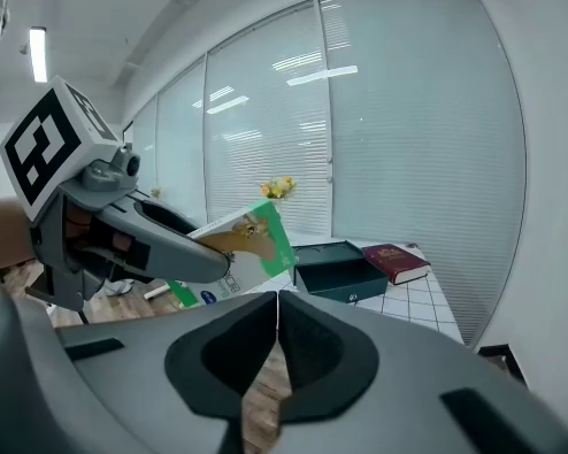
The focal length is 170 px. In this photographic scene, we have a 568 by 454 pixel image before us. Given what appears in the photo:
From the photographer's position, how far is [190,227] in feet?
0.52

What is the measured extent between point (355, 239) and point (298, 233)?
33.4 centimetres

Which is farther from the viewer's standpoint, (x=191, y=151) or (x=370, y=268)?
(x=191, y=151)

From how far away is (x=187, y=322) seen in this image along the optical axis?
0.217 ft

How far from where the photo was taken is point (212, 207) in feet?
4.71

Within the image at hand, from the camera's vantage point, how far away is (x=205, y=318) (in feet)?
0.23

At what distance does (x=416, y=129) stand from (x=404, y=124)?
68 millimetres

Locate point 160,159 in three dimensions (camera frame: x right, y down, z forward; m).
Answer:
(-1.539, -0.812, 1.764)

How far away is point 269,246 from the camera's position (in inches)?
6.37

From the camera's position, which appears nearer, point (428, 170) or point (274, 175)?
point (428, 170)

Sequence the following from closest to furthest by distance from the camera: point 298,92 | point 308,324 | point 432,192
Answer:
point 308,324, point 432,192, point 298,92

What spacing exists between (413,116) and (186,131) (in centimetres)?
183.8

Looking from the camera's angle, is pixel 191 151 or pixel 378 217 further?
pixel 191 151

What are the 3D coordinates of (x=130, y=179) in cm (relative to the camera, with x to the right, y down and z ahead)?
(-13.3, -3.8, 11.6)

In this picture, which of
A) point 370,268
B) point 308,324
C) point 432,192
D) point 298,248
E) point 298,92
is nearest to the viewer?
point 308,324

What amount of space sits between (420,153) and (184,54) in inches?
97.00

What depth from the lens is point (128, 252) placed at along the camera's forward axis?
0.09 m

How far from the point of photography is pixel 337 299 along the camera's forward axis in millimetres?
421

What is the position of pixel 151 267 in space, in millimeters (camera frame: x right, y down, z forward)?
(-90, 30, 101)

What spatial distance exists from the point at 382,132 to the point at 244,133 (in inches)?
35.26

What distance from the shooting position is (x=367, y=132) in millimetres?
778

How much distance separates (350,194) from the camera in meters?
0.90

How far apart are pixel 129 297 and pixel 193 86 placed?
226.4cm
